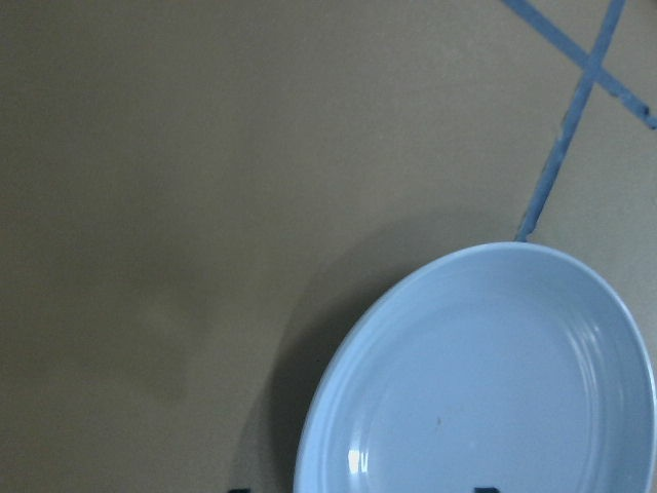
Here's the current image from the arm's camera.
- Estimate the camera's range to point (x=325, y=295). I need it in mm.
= 208
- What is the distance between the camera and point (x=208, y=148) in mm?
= 189
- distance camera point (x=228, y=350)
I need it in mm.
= 194
